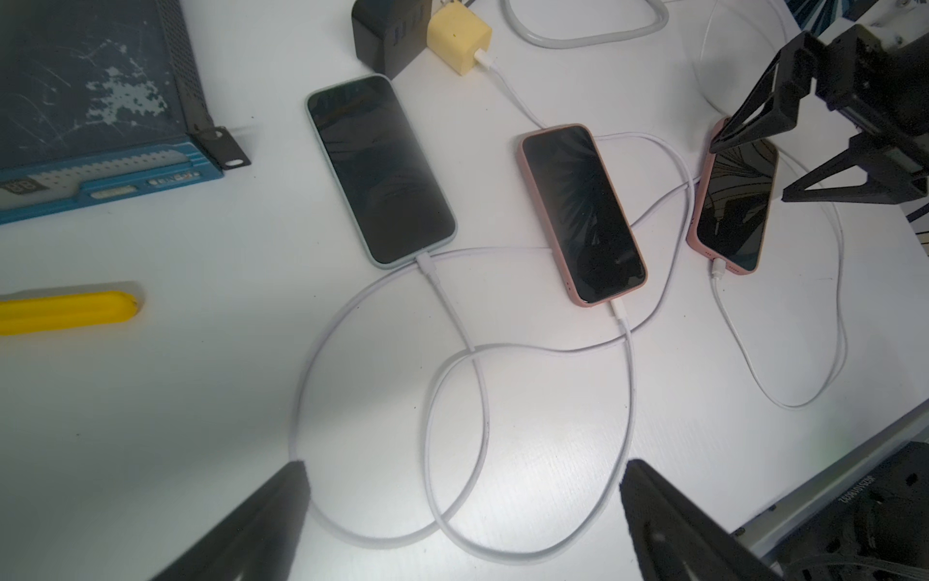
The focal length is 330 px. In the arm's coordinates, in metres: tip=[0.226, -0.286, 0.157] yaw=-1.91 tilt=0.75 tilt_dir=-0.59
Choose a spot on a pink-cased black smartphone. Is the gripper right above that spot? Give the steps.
Pink-cased black smartphone: pixel (595, 249)
Spot straight below the gripper: (418, 416)
Offset right in the image ≈ 0.144 m
Offset up in the image ≈ 0.123 m
Image right, in the arm's axes = (cos(yaw), sin(yaw)) = (cos(-1.91), sin(-1.91)) = (-0.333, -0.943)
Image up, in the arm's axes = (-sin(yaw), cos(yaw)) = (0.943, -0.333)
Move = offset right × image right + offset up × image up = 0.144 × (-0.333, -0.943) + 0.123 × (0.943, -0.333) = (0.068, -0.177) m
Goal = tip + move = (0.226, -0.286) + (0.068, -0.177) = (0.294, -0.463) m
Length of the move = √(0.068² + (-0.177)²) = 0.190 m
Lined up (within 0.02 m)? 0.190 ≥ 0.02, so no
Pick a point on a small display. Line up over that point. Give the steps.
Small display: pixel (404, 219)
Spot straight below the gripper: (418, 416)
Offset right in the image ≈ -0.015 m
Offset up in the image ≈ 0.137 m
Image right, in the arm's axes = (cos(yaw), sin(yaw)) = (cos(-1.91), sin(-1.91)) = (-0.333, -0.943)
Image up, in the arm's axes = (-sin(yaw), cos(yaw)) = (0.943, -0.333)
Move = offset right × image right + offset up × image up = -0.015 × (-0.333, -0.943) + 0.137 × (0.943, -0.333) = (0.134, -0.031) m
Goal = tip + move = (0.226, -0.286) + (0.134, -0.031) = (0.360, -0.317) m
Length of the move = √(0.134² + (-0.031)²) = 0.138 m
Lined up to begin with (within 0.02 m)? 0.138 ≥ 0.02, so no
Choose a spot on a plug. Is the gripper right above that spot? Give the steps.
Plug: pixel (459, 33)
Spot straight below the gripper: (418, 416)
Offset right in the image ≈ 0.024 m
Offset up in the image ≈ 0.294 m
Image right, in the arm's axes = (cos(yaw), sin(yaw)) = (cos(-1.91), sin(-1.91)) = (-0.333, -0.943)
Image up, in the arm's axes = (-sin(yaw), cos(yaw)) = (0.943, -0.333)
Move = offset right × image right + offset up × image up = 0.024 × (-0.333, -0.943) + 0.294 × (0.943, -0.333) = (0.269, -0.121) m
Goal = tip + move = (0.226, -0.286) + (0.269, -0.121) = (0.495, -0.407) m
Length of the move = √(0.269² + (-0.121)²) = 0.295 m
Lined up (within 0.02 m)? 0.295 ≥ 0.02, so no
